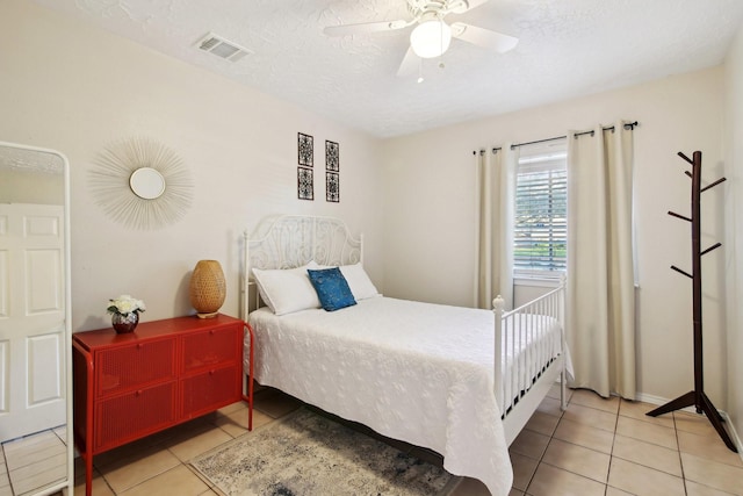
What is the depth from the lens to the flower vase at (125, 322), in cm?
200.4
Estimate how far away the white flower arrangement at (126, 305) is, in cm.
199.6
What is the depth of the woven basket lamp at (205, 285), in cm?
239.3
